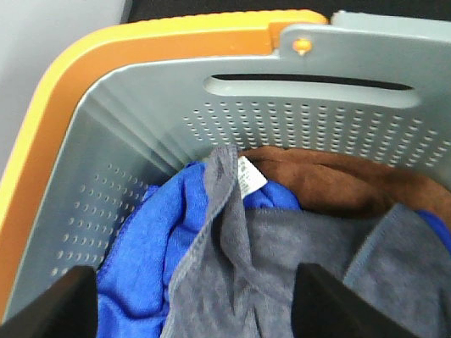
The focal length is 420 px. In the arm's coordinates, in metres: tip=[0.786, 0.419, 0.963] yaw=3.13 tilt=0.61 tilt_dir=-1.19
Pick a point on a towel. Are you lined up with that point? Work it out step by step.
Towel: at (263, 279)
Going straight down, the gripper lands at: (244, 281)
Gap right in the image ~ 0.011 m
Gap up in the image ~ 0.001 m
Image right, in the arm's axes = (cos(yaw), sin(yaw)) = (cos(3.13), sin(3.13)) = (-1.000, 0.012)
Image up, in the arm's axes = (-sin(yaw), cos(yaw)) = (-0.012, -1.000)
Move = gap right * image right + gap up * image up = 0.011 * (-1.000, 0.012) + 0.001 * (-0.012, -1.000) = (-0.011, -0.001) m
Goal = tip + move = (0.786, 0.419) + (-0.011, -0.001) = (0.775, 0.418) m
Length of the move = sqrt((-0.011)**2 + (-0.001)**2) = 0.011 m
Lined up (within 0.02 m)? 0.011 < 0.02, so yes
